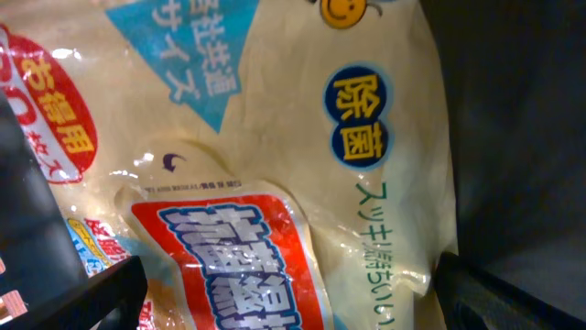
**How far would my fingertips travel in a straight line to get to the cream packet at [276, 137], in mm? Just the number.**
46

